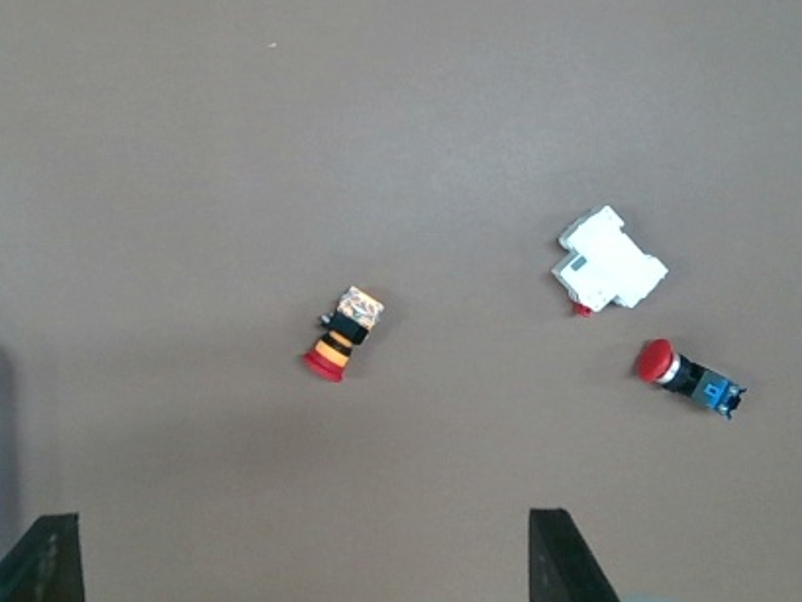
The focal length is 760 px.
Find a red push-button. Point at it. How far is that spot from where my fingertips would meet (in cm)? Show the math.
Where the fingertips would meet: at (305, 524), depth ≈ 16.4 cm
Red push-button: at (687, 371), depth ≈ 61.2 cm
Ahead = object depth − fingertip depth = 61.2 − 16.4 = 44.8 cm
Right of the fingertips ≈ 27.9 cm
Down from the fingertips ≈ 4.0 cm
Total distance = √(ahead² + right² + down²) = √(44.8² + 27.9² + 4.0²) = 52.9 cm
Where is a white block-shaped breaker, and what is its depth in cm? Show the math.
Pixel: (608, 261)
Opposite edges: (568, 228), (636, 303)
Size in the image = √((636 − 568)² + (303 − 228)²) = 101 px
Physical size ≈ 8.3 cm
Distance from the camera = focal length × physical size / size in the image = 760 × 8.3 / 101 = 62.5 cm
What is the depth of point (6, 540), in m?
0.671
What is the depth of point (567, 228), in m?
0.643
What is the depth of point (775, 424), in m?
0.639
